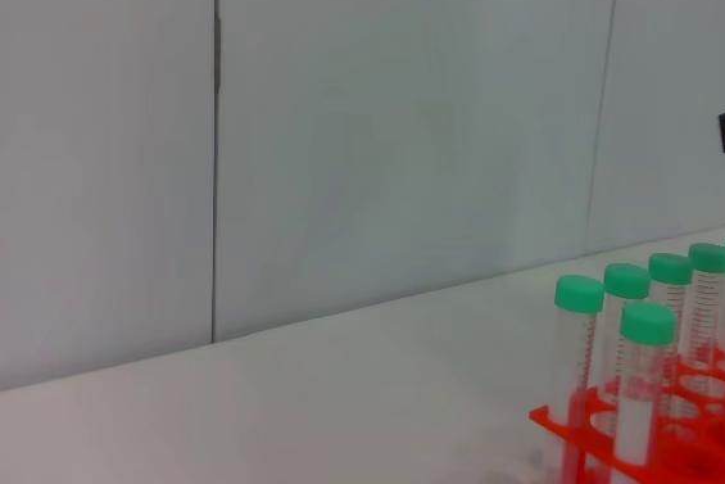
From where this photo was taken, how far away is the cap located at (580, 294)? Looking through the camera, the cap located at (580, 294) is about 13.6 inches away.
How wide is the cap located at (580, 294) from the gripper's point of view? The width of the cap located at (580, 294) is 0.8 inches.
